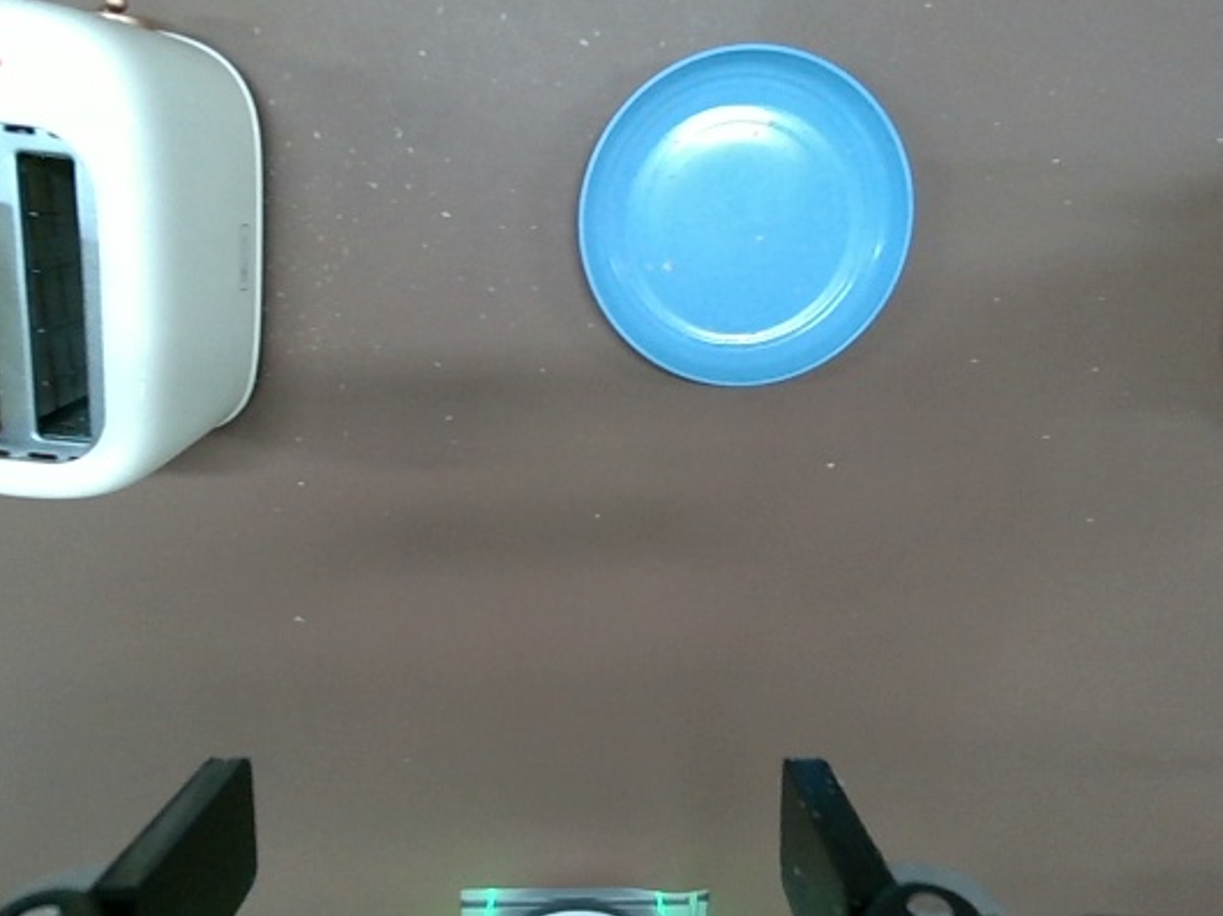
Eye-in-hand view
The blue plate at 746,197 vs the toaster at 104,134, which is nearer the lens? the toaster
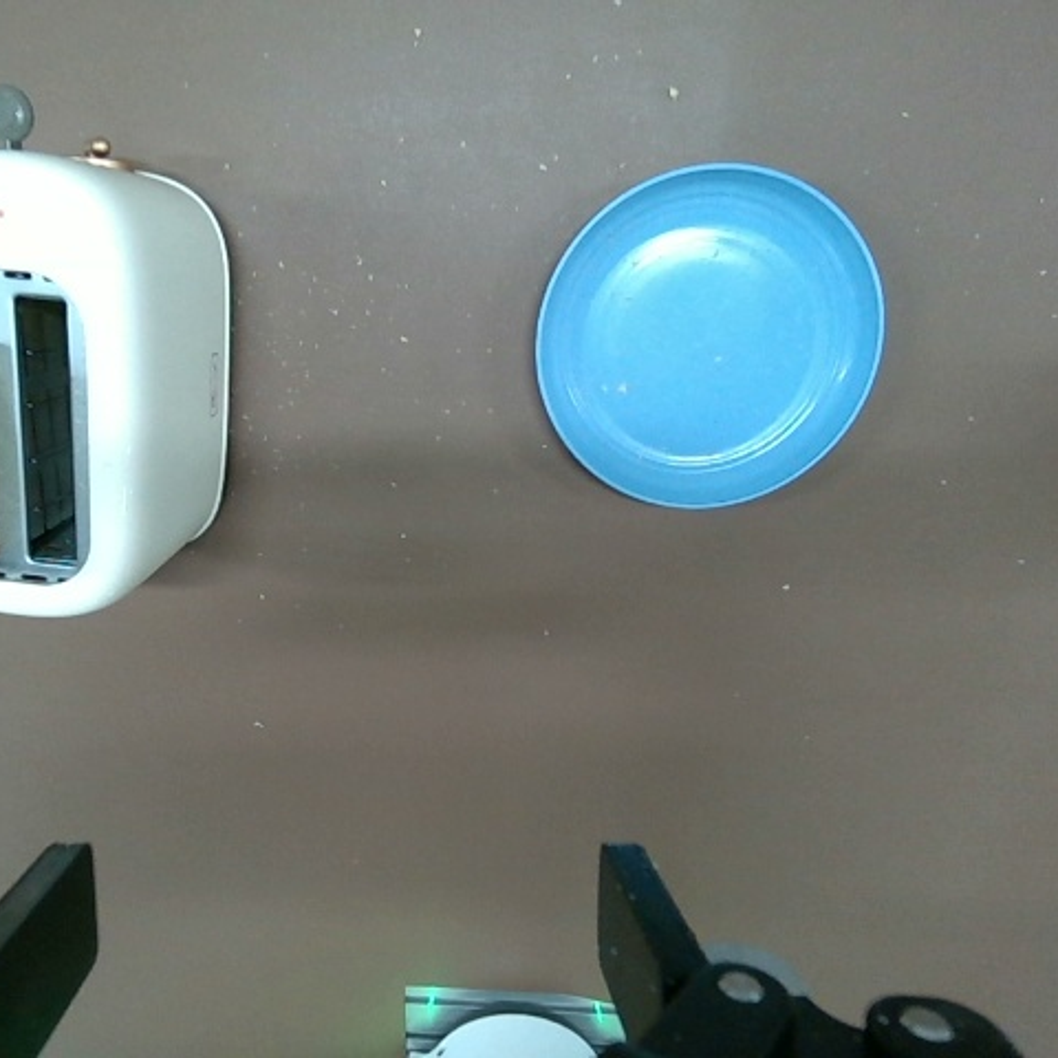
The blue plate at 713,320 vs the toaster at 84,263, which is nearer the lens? the toaster
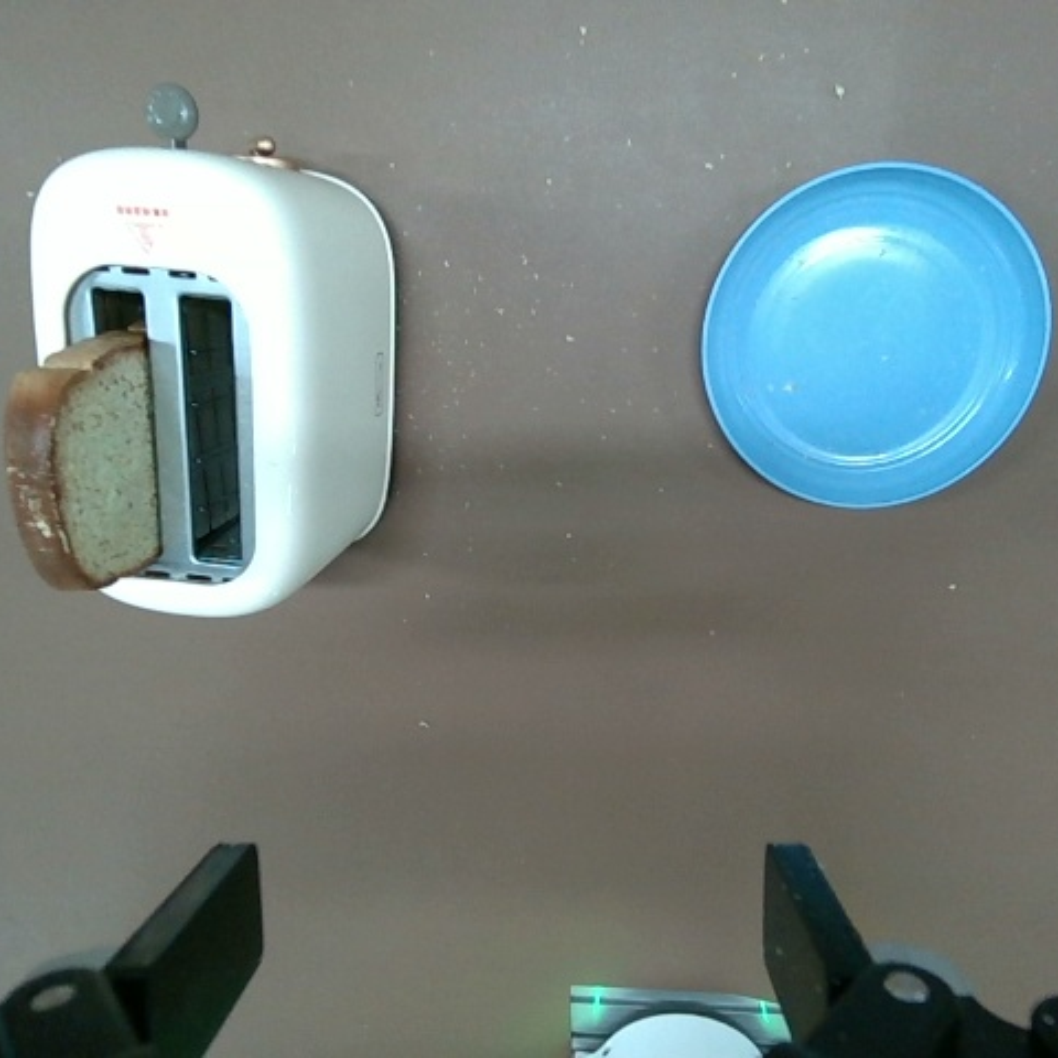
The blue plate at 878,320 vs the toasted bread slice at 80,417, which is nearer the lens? the toasted bread slice
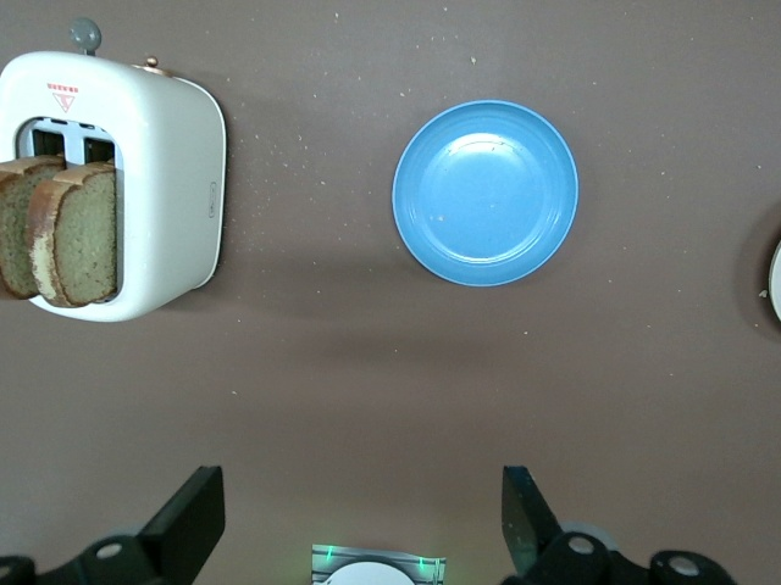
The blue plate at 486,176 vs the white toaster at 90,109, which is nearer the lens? the white toaster
